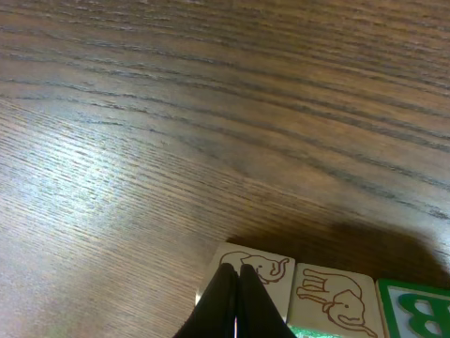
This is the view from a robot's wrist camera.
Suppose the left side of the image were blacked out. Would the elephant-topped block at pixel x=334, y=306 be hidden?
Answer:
no
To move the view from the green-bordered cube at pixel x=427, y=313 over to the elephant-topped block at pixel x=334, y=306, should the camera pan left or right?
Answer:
left
